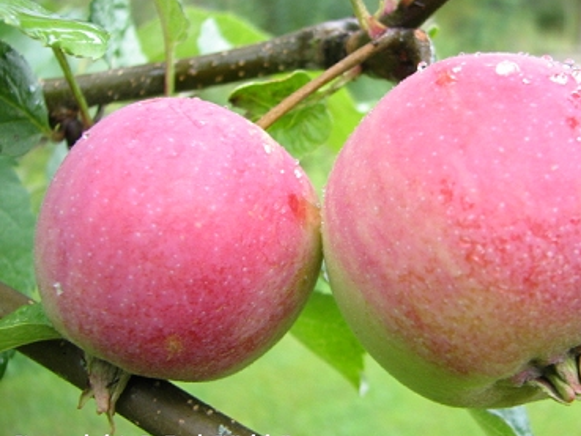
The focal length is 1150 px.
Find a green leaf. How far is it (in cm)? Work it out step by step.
Pixel: (202, 35)
Opposite edges: (140, 41), (263, 32)
Span in pixels = √((263 - 140)² + (41 - 32)²) = 123 px
Physical span ≈ 3.5 cm
Distance = focal length · physical span / span in pixels = 1150 · 3.5 / 123 = 32.7 cm
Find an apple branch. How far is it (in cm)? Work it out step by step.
Pixel: (246, 63)
Opposite edges: (44, 92), (429, 44)
Span in pixels = √((429 - 44)² + (92 - 44)²) = 388 px
Physical span ≈ 8.9 cm
Distance = focal length · physical span / span in pixels = 1150 · 8.9 / 388 = 26.4 cm
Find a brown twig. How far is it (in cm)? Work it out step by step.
Pixel: (334, 74)
Opposite edges: (257, 123), (421, 32)
Span in pixels = √((421 - 257)² + (123 - 32)²) = 188 px
Physical span ≈ 3.8 cm
Distance = focal length · physical span / span in pixels = 1150 · 3.8 / 188 = 23.2 cm
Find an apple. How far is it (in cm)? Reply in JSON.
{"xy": [503, 230], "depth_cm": 18.8}
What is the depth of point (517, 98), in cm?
19.7
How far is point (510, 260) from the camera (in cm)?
18.8
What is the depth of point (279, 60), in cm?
26.6
